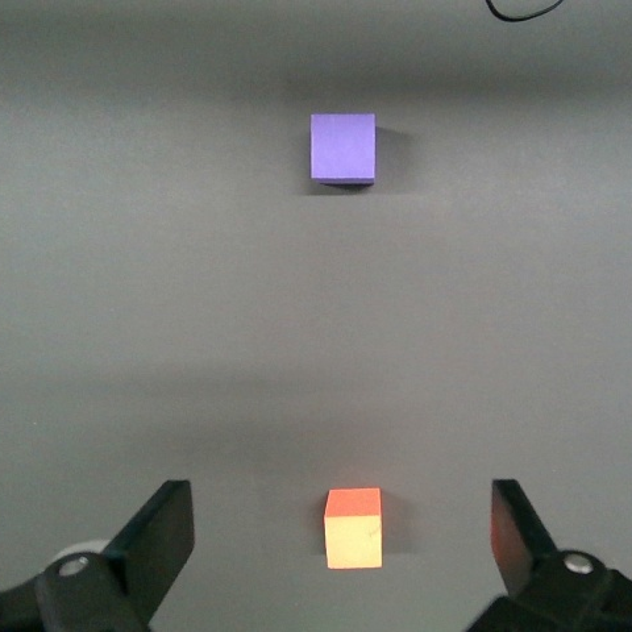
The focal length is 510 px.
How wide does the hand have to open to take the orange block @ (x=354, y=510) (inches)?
2.3 in
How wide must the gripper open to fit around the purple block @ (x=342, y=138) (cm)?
6.1 cm
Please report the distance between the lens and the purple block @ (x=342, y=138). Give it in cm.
48.7 cm
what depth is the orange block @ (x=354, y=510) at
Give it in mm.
559 mm
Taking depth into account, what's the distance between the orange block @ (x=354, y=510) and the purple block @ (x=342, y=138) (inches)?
15.3 in
